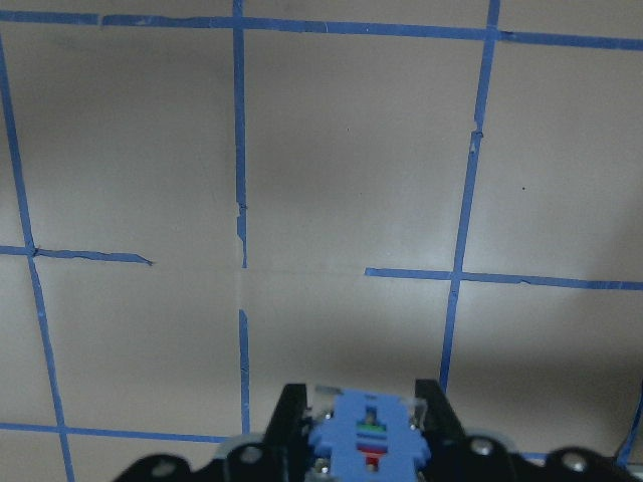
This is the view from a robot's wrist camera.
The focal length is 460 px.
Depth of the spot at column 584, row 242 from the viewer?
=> Approx. 19.7in.
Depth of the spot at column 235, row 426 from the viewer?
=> Approx. 23.0in.
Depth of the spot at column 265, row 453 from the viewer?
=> Approx. 4.3in.
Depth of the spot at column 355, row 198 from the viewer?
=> Approx. 19.4in.
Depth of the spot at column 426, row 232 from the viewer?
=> Approx. 19.7in.
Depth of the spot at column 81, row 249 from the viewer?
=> Approx. 20.3in.
